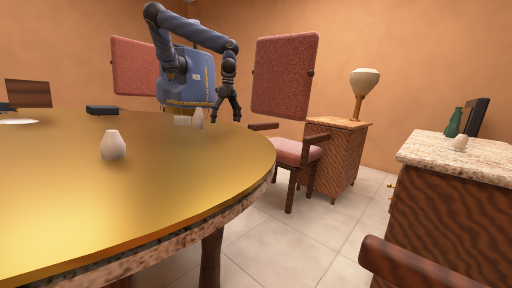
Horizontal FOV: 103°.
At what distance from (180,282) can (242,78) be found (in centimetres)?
434.1

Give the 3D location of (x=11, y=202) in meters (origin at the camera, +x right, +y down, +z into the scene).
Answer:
(-0.390, 0.093, 0.325)

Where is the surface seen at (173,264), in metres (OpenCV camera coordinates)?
(-0.463, 0.676, 1.143)

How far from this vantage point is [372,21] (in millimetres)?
2995

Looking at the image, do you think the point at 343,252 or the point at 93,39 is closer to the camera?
the point at 343,252

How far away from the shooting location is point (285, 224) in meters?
1.60

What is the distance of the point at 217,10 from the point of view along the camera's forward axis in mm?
5011

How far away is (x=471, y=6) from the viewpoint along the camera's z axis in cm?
236.2

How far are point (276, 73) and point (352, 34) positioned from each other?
7.908 ft

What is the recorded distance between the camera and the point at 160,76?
70.15 inches

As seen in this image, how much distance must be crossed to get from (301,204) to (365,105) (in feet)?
7.05

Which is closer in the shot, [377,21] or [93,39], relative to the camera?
[377,21]

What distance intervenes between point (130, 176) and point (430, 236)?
3.217 ft

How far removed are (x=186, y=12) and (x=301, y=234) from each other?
6.54 m

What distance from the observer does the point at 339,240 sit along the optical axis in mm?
1479

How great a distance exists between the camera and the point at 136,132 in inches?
33.49

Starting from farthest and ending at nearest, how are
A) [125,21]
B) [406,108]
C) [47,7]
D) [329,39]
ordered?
[125,21] → [47,7] → [329,39] → [406,108]

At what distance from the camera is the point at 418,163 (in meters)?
0.70

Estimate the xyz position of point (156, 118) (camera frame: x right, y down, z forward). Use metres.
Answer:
(-0.606, -0.155, 1.240)

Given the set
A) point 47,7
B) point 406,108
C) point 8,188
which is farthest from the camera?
point 47,7

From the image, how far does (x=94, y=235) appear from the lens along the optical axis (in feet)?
0.90

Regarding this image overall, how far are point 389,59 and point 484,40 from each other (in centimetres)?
91.6

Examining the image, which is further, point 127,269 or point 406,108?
point 406,108
